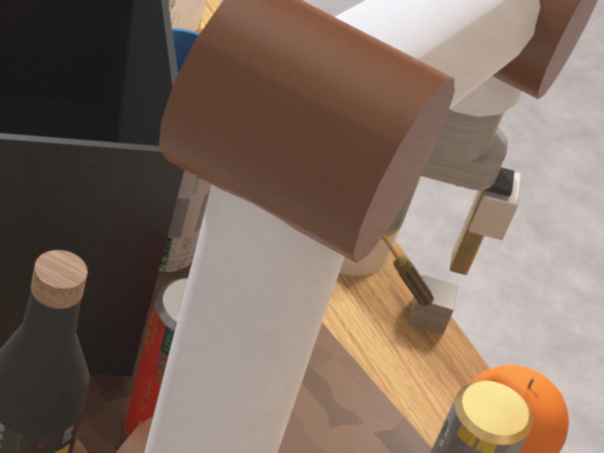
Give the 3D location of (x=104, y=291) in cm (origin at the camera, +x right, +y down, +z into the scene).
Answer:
(-13.5, 4.4, 118.6)

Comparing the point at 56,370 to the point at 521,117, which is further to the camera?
the point at 521,117

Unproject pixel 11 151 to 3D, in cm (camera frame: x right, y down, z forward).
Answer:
(-18.1, -4.7, 108.3)

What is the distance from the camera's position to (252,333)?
2.678 feet

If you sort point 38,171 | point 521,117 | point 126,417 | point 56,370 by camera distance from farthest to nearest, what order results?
point 521,117 > point 126,417 > point 38,171 > point 56,370

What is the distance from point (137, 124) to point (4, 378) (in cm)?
29.7

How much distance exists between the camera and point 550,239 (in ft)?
8.194

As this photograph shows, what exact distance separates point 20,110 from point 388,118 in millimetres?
758

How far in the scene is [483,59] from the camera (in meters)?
0.890

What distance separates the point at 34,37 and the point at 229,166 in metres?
0.691

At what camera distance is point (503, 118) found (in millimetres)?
2674

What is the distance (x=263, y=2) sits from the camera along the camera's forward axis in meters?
0.744

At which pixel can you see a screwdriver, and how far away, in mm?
[411,277], 1228 mm

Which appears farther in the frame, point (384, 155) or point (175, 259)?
point (175, 259)

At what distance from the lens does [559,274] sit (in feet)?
8.034

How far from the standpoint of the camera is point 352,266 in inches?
54.15

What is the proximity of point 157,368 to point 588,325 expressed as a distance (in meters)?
1.336

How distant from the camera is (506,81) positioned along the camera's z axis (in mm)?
1026
